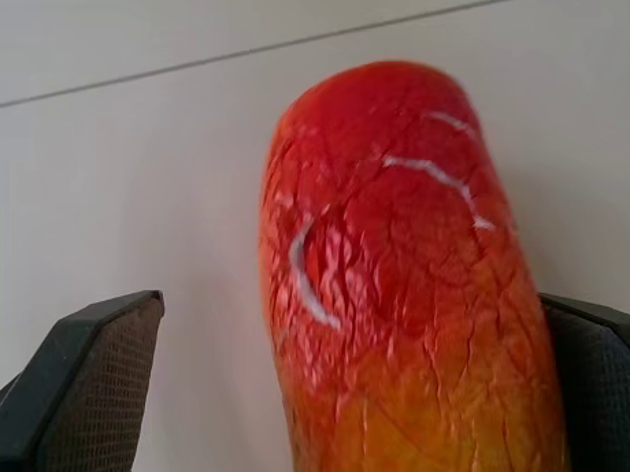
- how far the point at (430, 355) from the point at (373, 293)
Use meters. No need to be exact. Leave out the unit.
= 0.01
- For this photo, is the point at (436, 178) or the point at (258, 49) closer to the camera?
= point at (436, 178)
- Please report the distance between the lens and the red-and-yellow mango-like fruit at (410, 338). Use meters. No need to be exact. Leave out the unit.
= 0.07
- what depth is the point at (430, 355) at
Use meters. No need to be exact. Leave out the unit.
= 0.07
